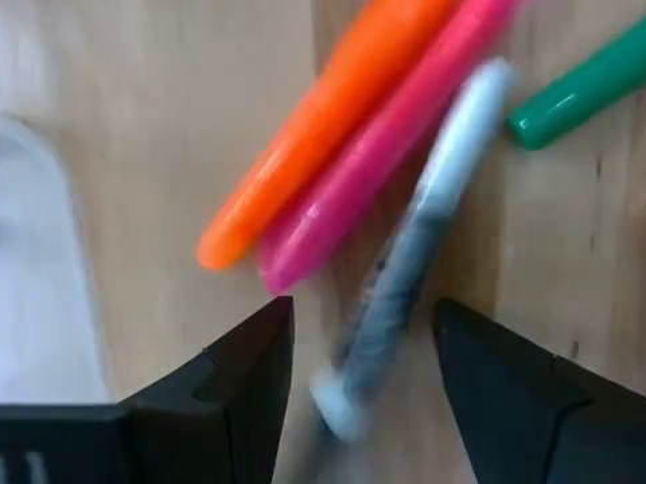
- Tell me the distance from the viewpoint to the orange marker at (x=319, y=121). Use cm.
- Around 9.8 cm.
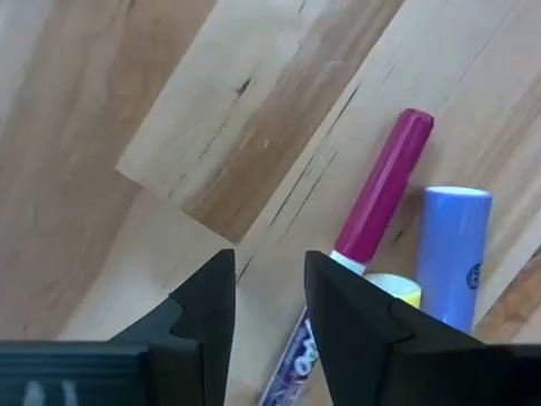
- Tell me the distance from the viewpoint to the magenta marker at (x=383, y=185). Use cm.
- Around 11.0 cm.
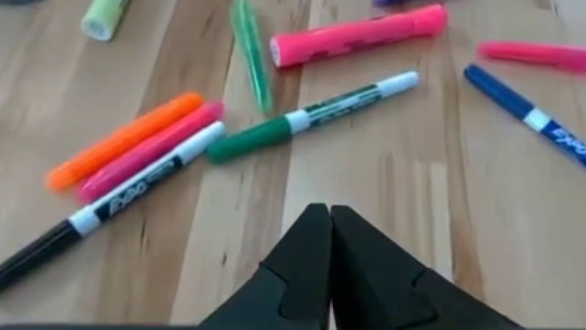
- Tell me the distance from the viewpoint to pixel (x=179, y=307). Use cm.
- Around 22.0 cm.
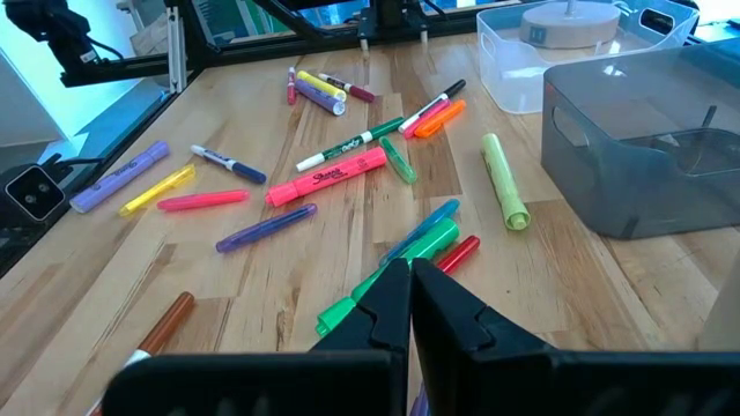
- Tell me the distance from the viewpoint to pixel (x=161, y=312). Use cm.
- Around 27.1 cm.
